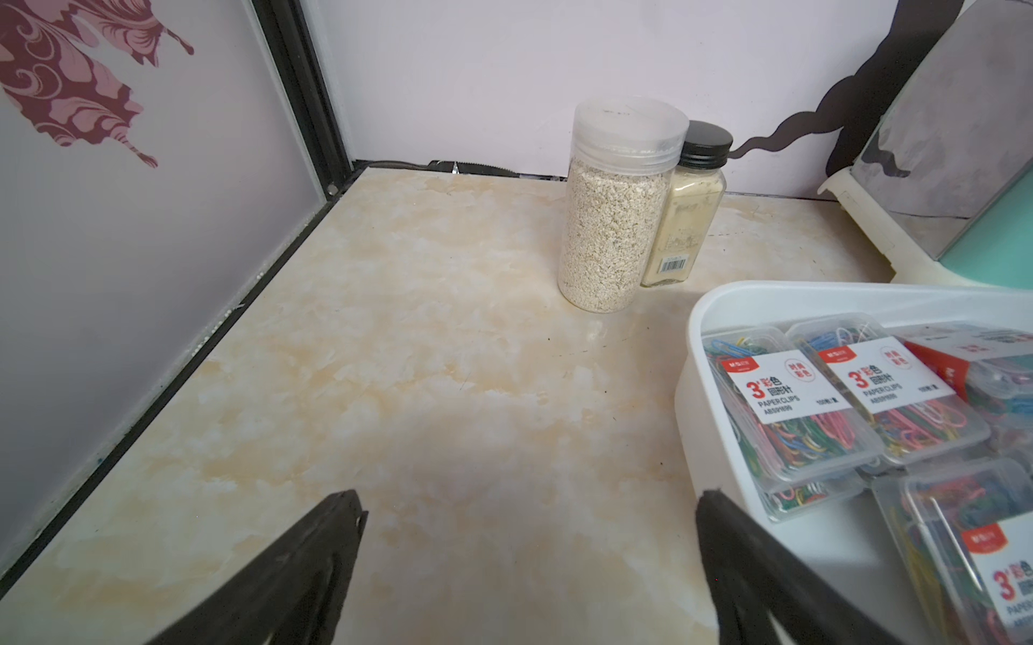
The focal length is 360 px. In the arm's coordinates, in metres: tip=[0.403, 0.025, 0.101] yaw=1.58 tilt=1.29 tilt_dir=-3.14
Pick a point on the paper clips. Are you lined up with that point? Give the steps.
Paper clips: at (793, 403)
Going straight down, the gripper lands at: (516, 594)
Gap right in the image ≈ 0.121 m
Gap up in the image ≈ 0.054 m
Image right, in the arm's axes = (cos(yaw), sin(yaw)) = (cos(1.58), sin(1.58)) = (-0.009, 1.000)
Image up, in the arm's axes = (-sin(yaw), cos(yaw)) = (-1.000, -0.009)
Move = gap right × image right + gap up × image up = 0.121 × (-0.009, 1.000) + 0.054 × (-1.000, -0.009) = (-0.055, 0.121) m
Goal = tip + move = (0.403, 0.025) + (-0.055, 0.121) = (0.348, 0.146) m
Distance to move = √((-0.055)² + 0.121²) = 0.133 m
Lined up (within 0.02 m)? 0.133 ≥ 0.02, so no
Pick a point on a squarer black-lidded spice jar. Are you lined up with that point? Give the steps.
Squarer black-lidded spice jar: at (685, 224)
Going straight down, the gripper lands at: (516, 594)
Gap right in the image ≈ 0.115 m
Gap up in the image ≈ 0.184 m
Image right, in the arm's axes = (cos(yaw), sin(yaw)) = (cos(1.58), sin(1.58)) = (-0.009, 1.000)
Image up, in the arm's axes = (-sin(yaw), cos(yaw)) = (-1.000, -0.009)
Move = gap right × image right + gap up × image up = 0.115 × (-0.009, 1.000) + 0.184 × (-1.000, -0.009) = (-0.185, 0.113) m
Goal = tip + move = (0.403, 0.025) + (-0.185, 0.113) = (0.218, 0.138) m
Distance to move = √((-0.185)² + 0.113²) = 0.217 m
Lined up (within 0.02 m)? 0.217 ≥ 0.02, so no
